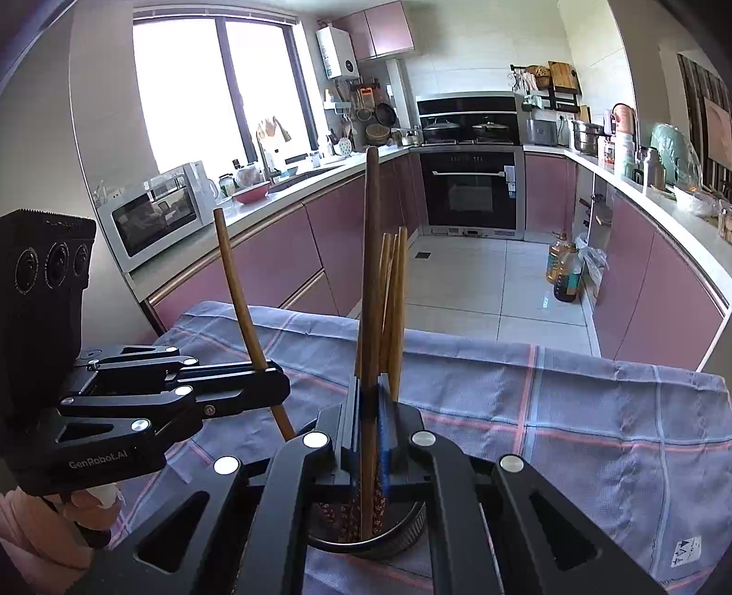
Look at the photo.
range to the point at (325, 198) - 1.24 m
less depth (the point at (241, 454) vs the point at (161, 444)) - The point at (161, 444)
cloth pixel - (596, 411)
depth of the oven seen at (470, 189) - 2.05 m
